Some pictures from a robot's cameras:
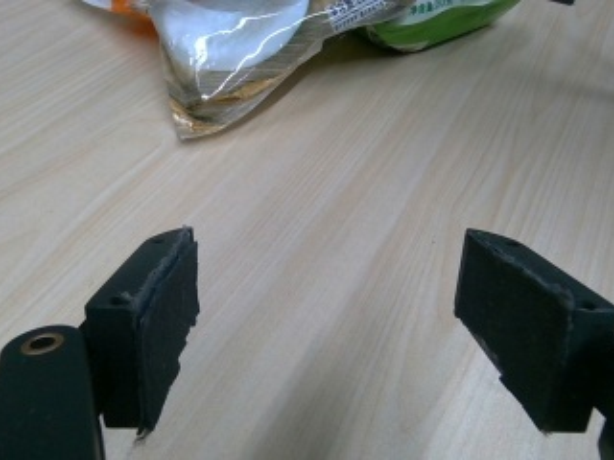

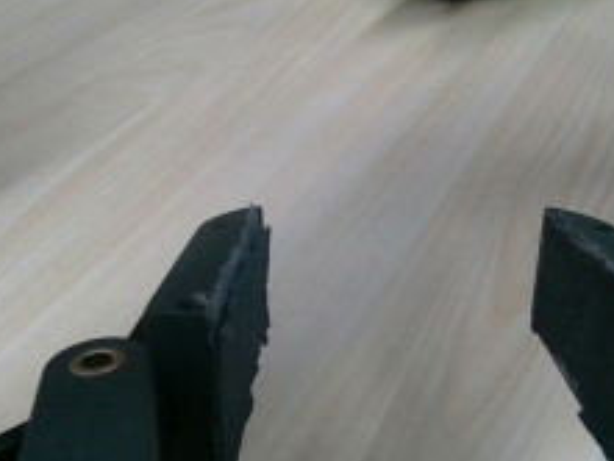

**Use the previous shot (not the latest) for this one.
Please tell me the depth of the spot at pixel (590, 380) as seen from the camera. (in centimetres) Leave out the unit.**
7.2

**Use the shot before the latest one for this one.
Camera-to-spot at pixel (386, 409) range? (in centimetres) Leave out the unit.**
14.6

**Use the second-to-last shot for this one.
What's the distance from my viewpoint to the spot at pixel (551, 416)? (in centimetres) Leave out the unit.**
7.5

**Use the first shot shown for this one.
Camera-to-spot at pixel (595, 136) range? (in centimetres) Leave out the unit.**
24.1

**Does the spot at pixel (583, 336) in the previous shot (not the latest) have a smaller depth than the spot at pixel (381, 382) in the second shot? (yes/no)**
Yes

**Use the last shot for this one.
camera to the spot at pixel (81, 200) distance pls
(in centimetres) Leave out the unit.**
21.8

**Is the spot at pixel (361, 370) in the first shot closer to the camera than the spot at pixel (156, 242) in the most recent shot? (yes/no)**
Yes

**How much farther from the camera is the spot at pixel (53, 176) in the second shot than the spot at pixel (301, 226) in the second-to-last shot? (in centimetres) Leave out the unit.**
3.5

